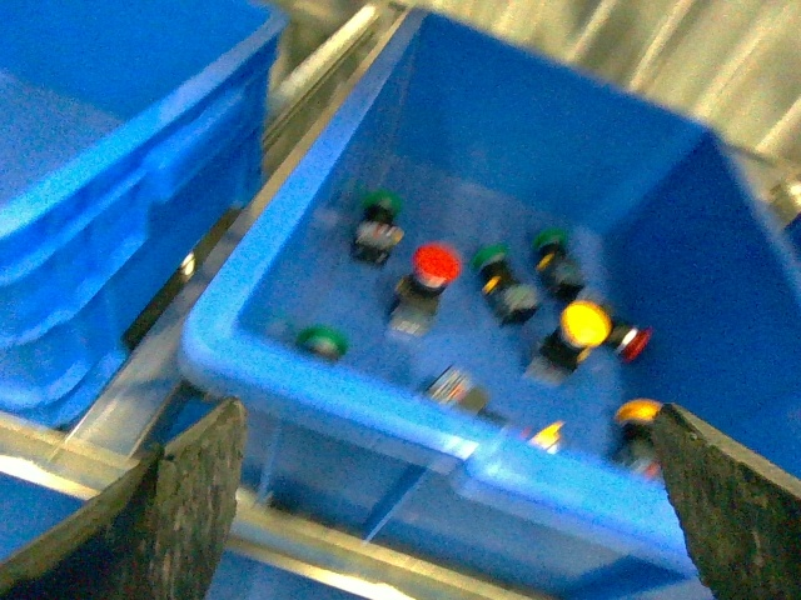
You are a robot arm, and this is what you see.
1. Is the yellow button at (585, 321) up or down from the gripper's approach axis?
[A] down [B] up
A
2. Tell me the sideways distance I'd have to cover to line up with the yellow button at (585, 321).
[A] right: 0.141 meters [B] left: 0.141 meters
A
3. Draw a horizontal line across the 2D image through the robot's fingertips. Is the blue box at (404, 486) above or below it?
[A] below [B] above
A
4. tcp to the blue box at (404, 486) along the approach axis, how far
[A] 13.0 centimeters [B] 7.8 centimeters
B
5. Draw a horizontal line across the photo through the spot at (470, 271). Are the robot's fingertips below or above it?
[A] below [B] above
A
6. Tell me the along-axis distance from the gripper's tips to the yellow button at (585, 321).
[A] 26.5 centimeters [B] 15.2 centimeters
A
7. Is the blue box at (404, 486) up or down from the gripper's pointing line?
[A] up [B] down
B
